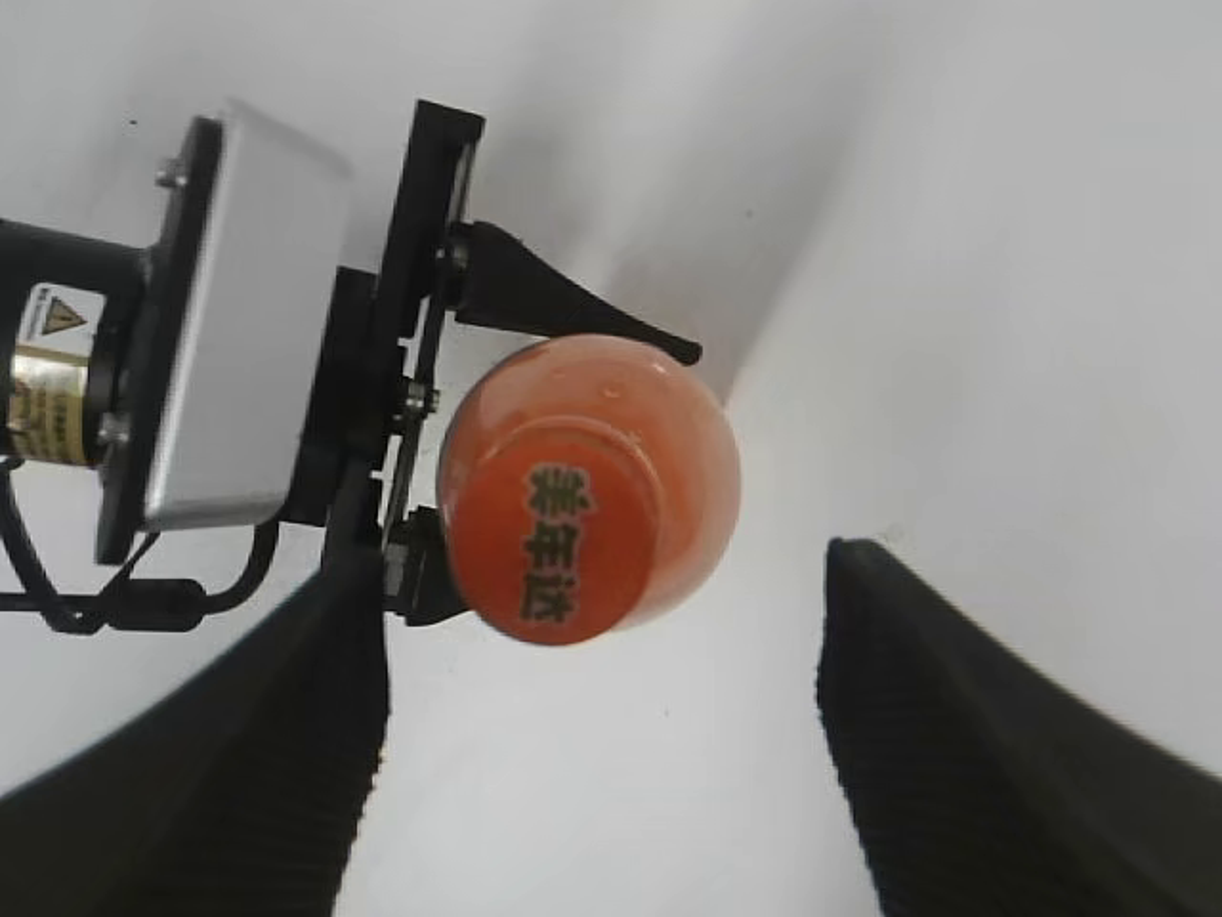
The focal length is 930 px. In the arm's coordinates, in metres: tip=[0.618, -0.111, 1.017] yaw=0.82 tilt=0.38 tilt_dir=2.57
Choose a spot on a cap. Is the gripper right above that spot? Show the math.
Cap: pixel (558, 541)
Where the gripper would land: (612, 589)
Gap right in the picture ≈ -0.008 m
Gap up in the picture ≈ 0.007 m
Picture right, in the arm's axes = (cos(yaw), sin(yaw)) = (cos(0.82), sin(0.82)) = (0.682, 0.731)
Picture up, in the arm's axes = (-sin(yaw), cos(yaw)) = (-0.731, 0.682)
Move = gap right × picture right + gap up × picture up = -0.008 × (0.682, 0.731) + 0.007 × (-0.731, 0.682) = (-0.011, -0.001) m
Target = tip + move = (0.618, -0.111) + (-0.011, -0.001) = (0.607, -0.112) m
Length of the move = √((-0.011)² + (-0.001)²) = 0.011 m
Lined up (within 0.02 m)? 0.011 < 0.02, so yes
